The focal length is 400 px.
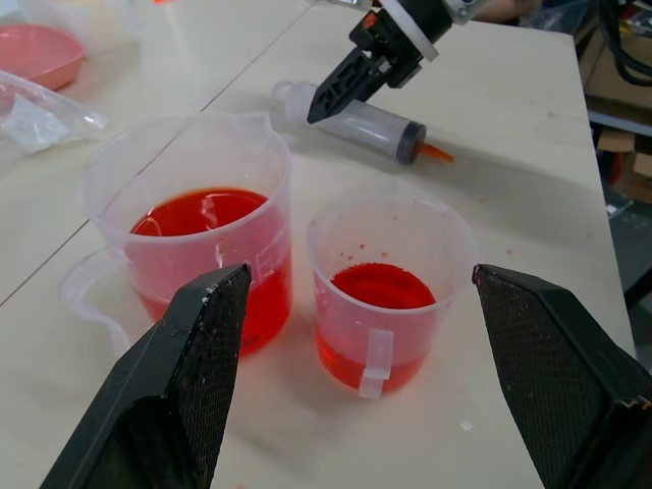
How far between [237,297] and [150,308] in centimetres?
12.6

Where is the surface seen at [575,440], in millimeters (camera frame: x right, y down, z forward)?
(40, 31, 64)

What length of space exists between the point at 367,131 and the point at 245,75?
20.5 centimetres

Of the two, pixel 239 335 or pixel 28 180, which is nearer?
pixel 239 335

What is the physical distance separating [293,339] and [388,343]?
7.1 cm

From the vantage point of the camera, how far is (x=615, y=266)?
280mm

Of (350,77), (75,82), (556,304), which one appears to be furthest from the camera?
(75,82)

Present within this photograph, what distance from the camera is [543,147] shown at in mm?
380

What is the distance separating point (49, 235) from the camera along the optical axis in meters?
0.288

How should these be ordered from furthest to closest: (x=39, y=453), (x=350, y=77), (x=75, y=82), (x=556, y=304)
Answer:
(x=75, y=82) > (x=350, y=77) > (x=39, y=453) > (x=556, y=304)

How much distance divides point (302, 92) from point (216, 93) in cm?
11.8

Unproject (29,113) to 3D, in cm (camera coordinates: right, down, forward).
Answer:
(-25.1, -11.2, 33.4)

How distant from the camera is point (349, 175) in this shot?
1.096 feet

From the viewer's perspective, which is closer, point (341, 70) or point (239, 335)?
point (239, 335)

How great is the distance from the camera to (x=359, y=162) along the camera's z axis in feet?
1.137

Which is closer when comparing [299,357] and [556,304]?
[556,304]

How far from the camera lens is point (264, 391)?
0.700ft

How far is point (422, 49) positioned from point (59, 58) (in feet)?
1.289

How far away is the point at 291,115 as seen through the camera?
0.383m

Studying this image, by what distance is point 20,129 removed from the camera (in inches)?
13.07

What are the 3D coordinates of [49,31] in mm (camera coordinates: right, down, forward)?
(-309, -241, 442)

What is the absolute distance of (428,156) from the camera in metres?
0.355

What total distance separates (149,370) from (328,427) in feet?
0.529
